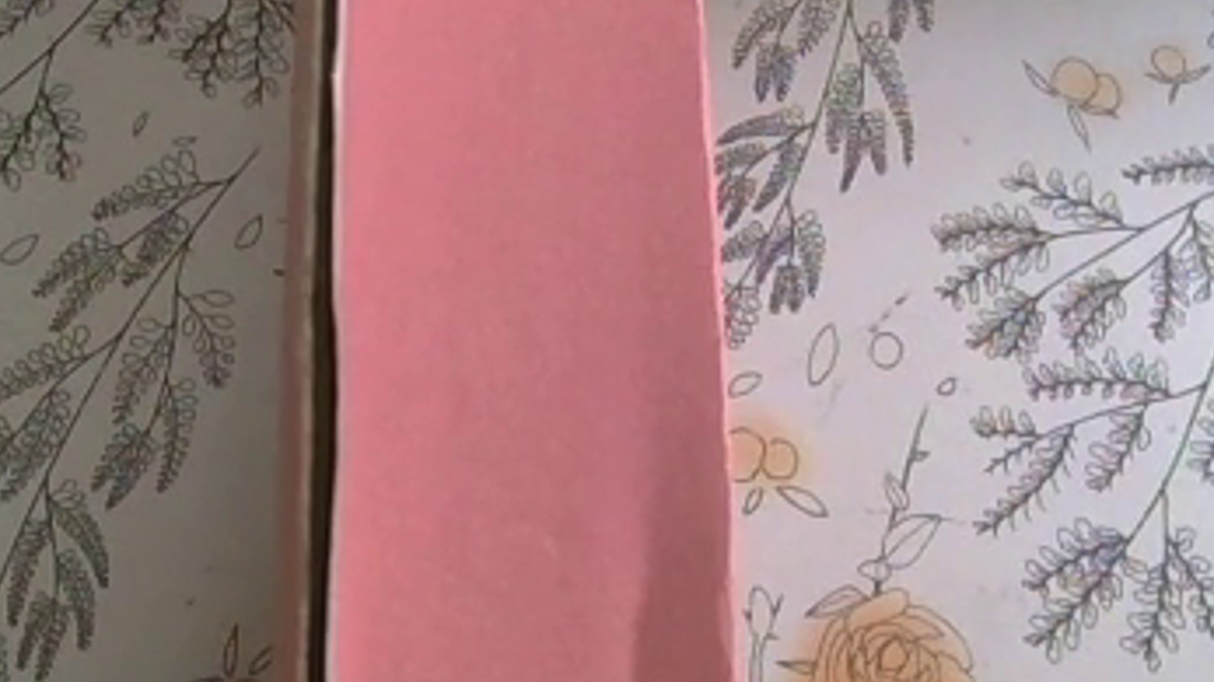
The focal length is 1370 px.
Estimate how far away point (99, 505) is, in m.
0.208
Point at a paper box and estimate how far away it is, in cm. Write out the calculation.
Pixel: (491, 334)
Edges: (333, 298), (718, 296)
Size in pixels = sqrt((718 - 333)**2 + (298 - 296)**2) = 385 px
Real size ~ 2.4 cm
Depth = focal length * real size / size in pixels = 1370 * 2.4 / 385 = 8.5 cm
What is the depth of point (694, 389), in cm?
8.5
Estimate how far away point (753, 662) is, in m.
0.210
